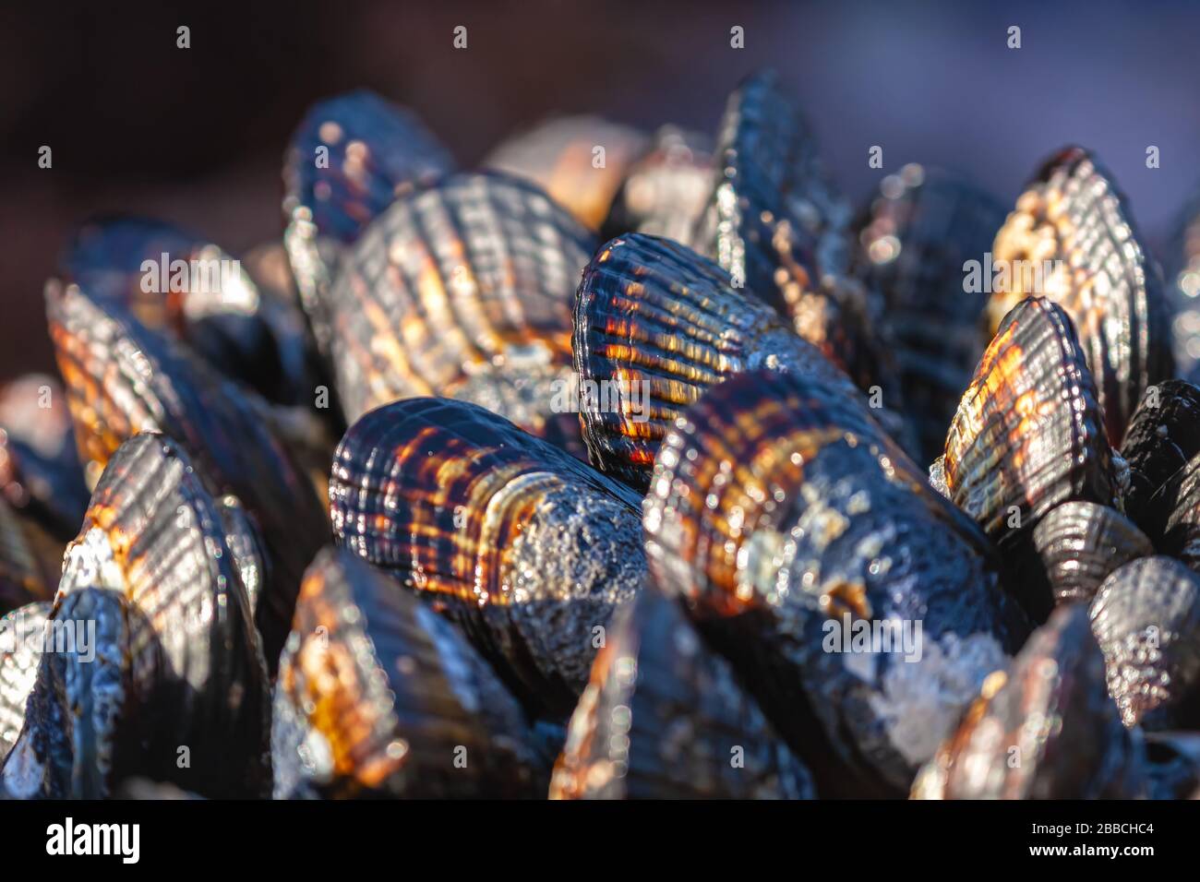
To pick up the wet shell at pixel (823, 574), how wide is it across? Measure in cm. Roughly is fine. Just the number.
4
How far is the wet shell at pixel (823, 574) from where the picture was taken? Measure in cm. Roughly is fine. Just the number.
26
